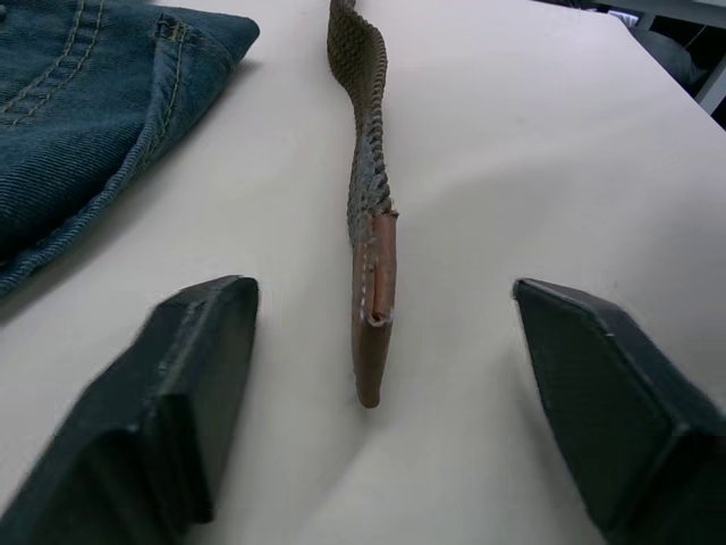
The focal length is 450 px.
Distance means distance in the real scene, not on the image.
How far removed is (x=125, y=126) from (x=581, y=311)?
0.133 m

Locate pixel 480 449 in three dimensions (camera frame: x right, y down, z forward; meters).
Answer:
(0.025, 0.036, 0.089)

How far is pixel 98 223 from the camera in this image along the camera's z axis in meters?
0.115

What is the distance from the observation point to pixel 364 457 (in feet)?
0.284

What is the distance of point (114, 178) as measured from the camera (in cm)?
11.5

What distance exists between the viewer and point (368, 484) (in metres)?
0.083

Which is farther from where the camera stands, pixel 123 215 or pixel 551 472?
pixel 123 215

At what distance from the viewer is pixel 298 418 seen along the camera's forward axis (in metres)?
0.090

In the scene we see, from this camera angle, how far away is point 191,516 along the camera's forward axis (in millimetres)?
64

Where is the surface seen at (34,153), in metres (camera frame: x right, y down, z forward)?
(-0.078, -0.028, 0.107)

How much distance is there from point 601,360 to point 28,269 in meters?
0.114

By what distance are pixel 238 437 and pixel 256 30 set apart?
0.187 m

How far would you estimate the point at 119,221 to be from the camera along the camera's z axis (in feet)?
0.385

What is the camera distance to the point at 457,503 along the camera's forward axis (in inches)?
3.22

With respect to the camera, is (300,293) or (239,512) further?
(300,293)

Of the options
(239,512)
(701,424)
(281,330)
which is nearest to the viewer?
(701,424)

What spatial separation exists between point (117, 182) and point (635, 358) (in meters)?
0.119

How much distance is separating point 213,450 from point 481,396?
5.8cm

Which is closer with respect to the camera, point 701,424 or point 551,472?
point 701,424

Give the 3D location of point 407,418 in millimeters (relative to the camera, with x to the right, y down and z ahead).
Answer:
(11, 31, 93)

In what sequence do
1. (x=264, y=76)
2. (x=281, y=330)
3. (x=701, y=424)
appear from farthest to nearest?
(x=264, y=76)
(x=281, y=330)
(x=701, y=424)

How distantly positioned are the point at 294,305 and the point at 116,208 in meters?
0.058

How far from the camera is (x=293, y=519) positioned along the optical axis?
0.254ft
